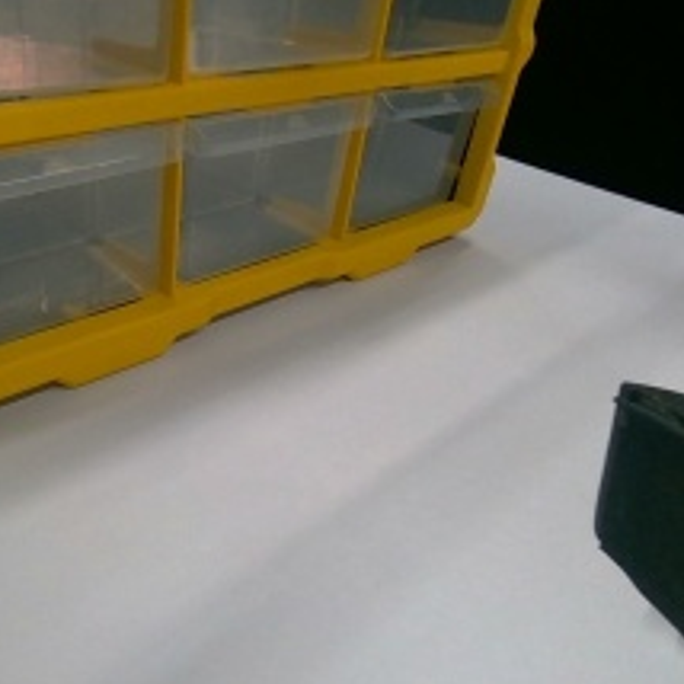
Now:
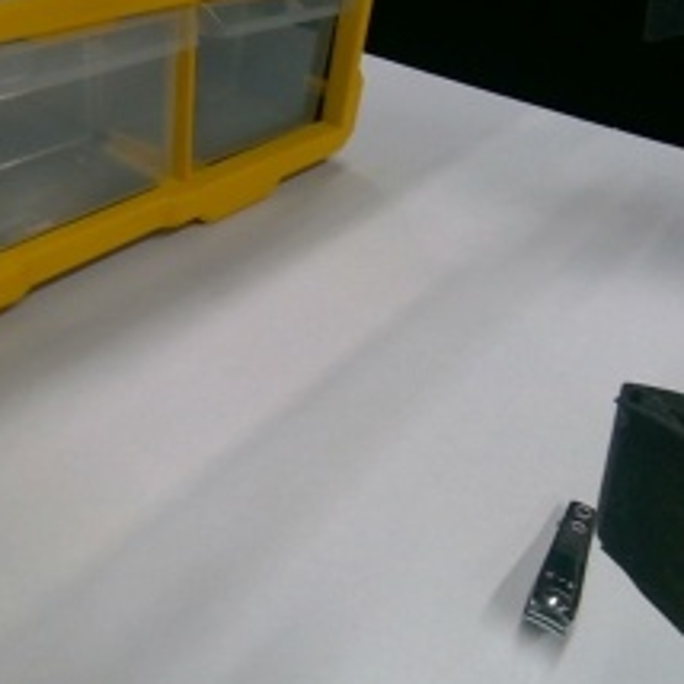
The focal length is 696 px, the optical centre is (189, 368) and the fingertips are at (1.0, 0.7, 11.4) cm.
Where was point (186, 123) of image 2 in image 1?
[350, 191]
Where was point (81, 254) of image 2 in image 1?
[254, 293]
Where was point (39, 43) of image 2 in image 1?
[257, 113]
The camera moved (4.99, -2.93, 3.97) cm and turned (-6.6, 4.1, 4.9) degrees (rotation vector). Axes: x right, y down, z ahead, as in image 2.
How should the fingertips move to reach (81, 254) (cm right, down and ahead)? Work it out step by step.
In image 1: (254, 293)
Lens distortion: small
With the camera's turn undone = (254, 293) rotated by (6.6, -4.1, -4.9) degrees = (195, 208)
Parallax in x = 195 − 81 = 114 px
Pixels from centre = 195 − 189 = 6 px
Depth = (focal length × move right − pixels from centre × move ahead) / parallax = (696 × 4.99 − 6 × 3.97) / 114 = (3473.04 − 23.82) / 114 = 3449.22 / 114 = 30.3 cm
Right of the camera = (x − centre x) × depth / focal length = (81 − 189) × 30.3 / 696 = -4.7 cm
Down from the camera = (y − centre y) × depth / focal length = (254 − 368) × 30.3 / 696 = -5.0 cm
From the fingertips = (right, down, depth) − fingertips = (-4.7, -5.0, 30.3) − (1.0, 0.7, 11.4) = (-5.7, -5.7, 18.9) cm
Would closing now pinch that exact spot? no
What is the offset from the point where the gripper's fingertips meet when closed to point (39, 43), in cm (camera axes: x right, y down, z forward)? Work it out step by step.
In image 1: (257, 113)
Lens distortion: small
With the camera's turn undone = (257, 113) rotated by (6.6, -4.1, -4.9) degrees = (183, 16)
Parallax in x = 183 − 39 = 144 px
Pixels from centre = 183 − 189 = -6 px
Depth = (focal length × move right − pixels from centre × move ahead) / parallax = (696 × 4.99 − (-6) × 3.97) / 144 = (3473.04 − (-23.82)) / 144 = 3496.86 / 144 = 24.3 cm
Right of the camera = (x − centre x) × depth / focal length = (39 − 189) × 24.3 / 696 = -5.2 cm
Down from the camera = (y − centre y) × depth / focal length = (43 − 368) × 24.3 / 696 = -11.3 cm
From the fingertips = (right, down, depth) − fingertips = (-5.2, -11.3, 24.3) − (1.0, 0.7, 11.4) = (-6.2, -12.0, 12.9) cm
Would closing now pinch that exact spot? no
